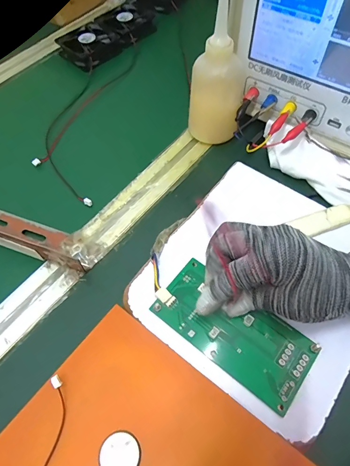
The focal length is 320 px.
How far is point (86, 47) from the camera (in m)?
0.521
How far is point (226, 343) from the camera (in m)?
0.273
